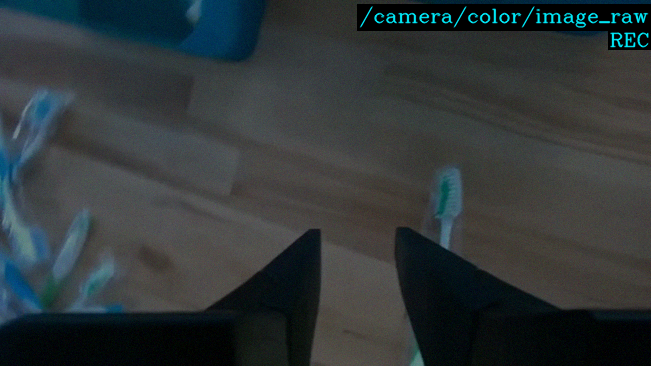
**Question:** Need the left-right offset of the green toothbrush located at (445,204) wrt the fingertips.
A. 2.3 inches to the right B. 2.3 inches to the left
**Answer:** A

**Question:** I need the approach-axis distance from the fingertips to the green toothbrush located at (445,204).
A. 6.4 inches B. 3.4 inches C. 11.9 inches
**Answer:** B

